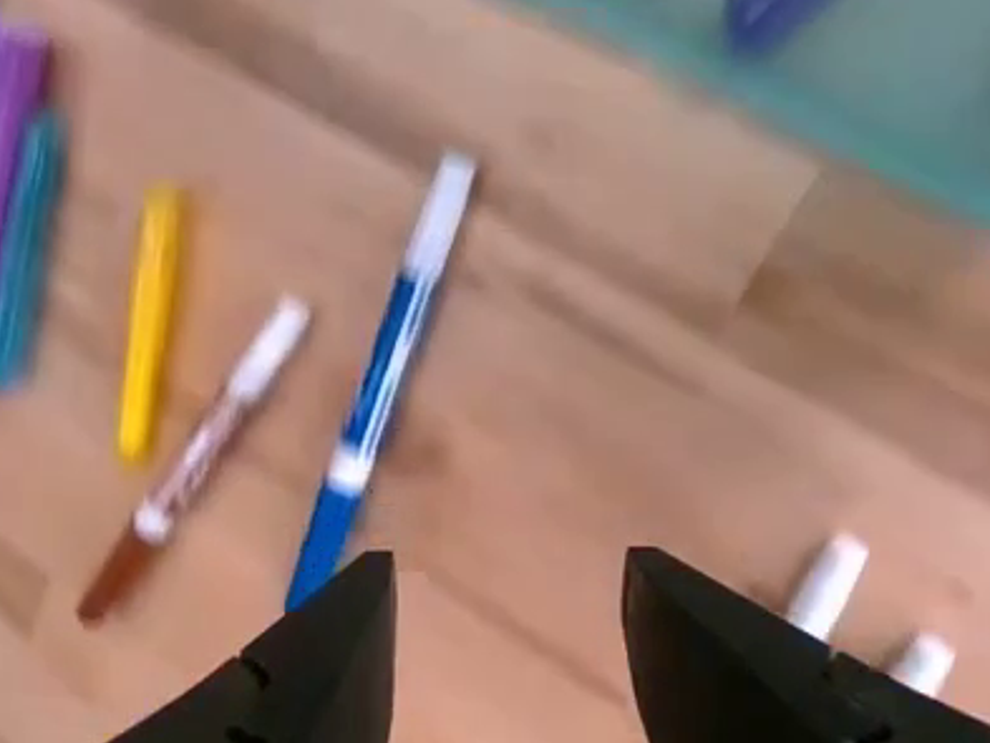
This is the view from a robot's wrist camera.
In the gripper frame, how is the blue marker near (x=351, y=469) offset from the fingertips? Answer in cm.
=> 3 left, then 3 down, then 11 forward
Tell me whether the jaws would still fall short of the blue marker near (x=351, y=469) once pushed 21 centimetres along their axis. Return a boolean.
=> False
